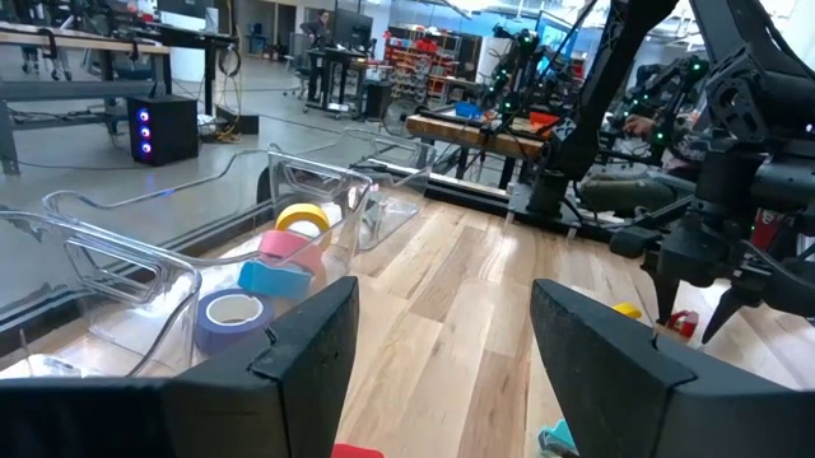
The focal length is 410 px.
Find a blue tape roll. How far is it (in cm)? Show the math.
Position in the image: (236, 312)
Edge pixels: (195, 333), (263, 296)
Size in pixels = √((263 − 195)² + (333 − 296)²) = 77 px
Actual size ≈ 5.9 cm
Depth = focal length × actual size / size in pixels = 410 × 5.9 / 77 = 31.4 cm
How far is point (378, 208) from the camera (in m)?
0.607
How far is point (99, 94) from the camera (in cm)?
322.6
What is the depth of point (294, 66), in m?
5.116
